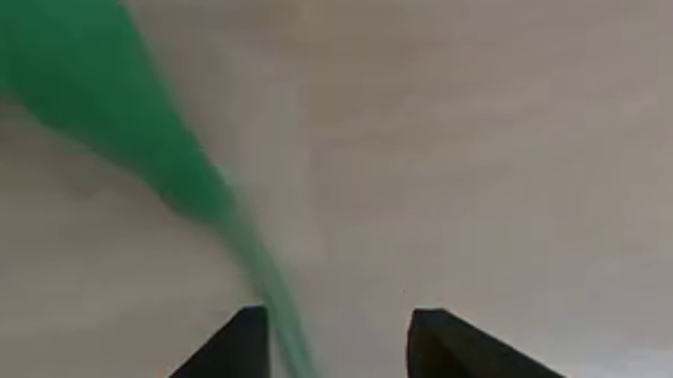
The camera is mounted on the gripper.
### Along the viewing direction, how far away is the thin green stalk @ x=295, y=376 (meters)? Roughly is fine.
Around 0.14 m

### Can you tell how far pixel x=649, y=68 is from the camera (meters)? Roughly is fine.
Around 0.14 m

### Depth reading at pixel x=235, y=212 (meters)? Roughly is fine.
Around 0.12 m

### what's the real distance the thin green stalk @ x=295, y=376 to pixel x=208, y=199
In meters, please. Roughly is fine.
Around 0.04 m

### Could you figure out which of pixel x=629, y=327 and pixel x=428, y=50 is farther away?
Pixel x=629, y=327

### How far does the camera sit from pixel x=426, y=199 (meters)? Roughly is fine.
Around 0.14 m

### Which one's nearer, pixel x=208, y=199 or pixel x=579, y=176?
Pixel x=208, y=199

